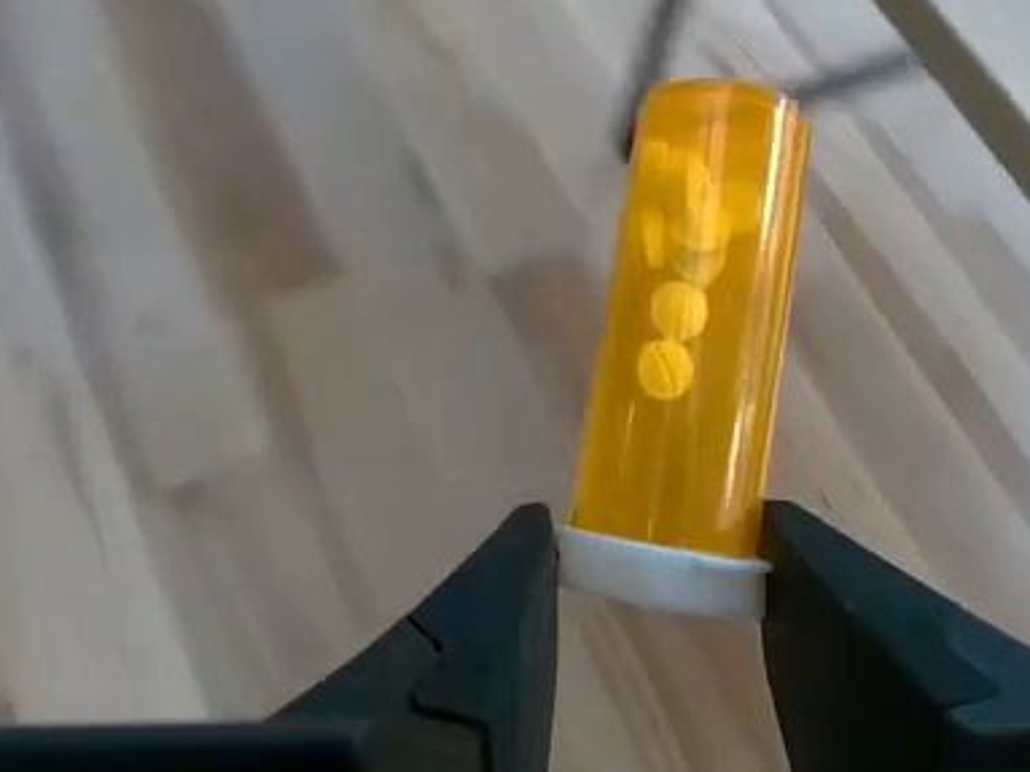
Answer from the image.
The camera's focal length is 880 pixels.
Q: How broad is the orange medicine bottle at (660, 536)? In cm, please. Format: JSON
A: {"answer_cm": 2}
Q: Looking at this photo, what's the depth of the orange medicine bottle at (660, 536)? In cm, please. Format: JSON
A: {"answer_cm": 9}
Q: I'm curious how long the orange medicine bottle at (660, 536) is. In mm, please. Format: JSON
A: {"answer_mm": 63}
